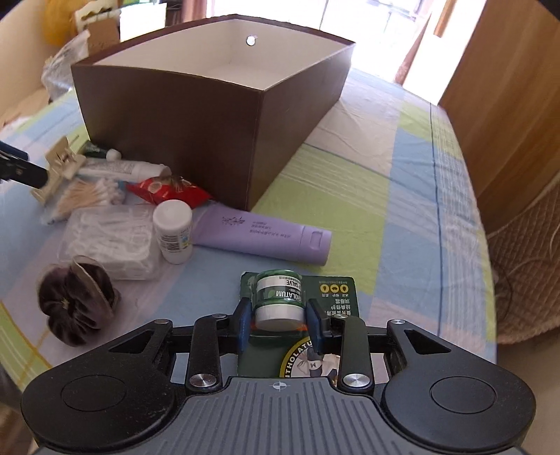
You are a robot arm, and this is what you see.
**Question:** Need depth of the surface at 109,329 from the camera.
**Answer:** It's 6.0 inches away.

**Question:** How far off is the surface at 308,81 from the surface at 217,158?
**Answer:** Around 4.2 inches, point to point.

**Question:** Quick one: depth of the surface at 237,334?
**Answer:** 3.6 inches from the camera.

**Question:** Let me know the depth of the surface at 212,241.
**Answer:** 8.0 inches or so.

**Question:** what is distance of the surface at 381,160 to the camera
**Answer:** 12.7 inches or so.

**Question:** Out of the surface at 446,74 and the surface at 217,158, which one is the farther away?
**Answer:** The surface at 446,74.

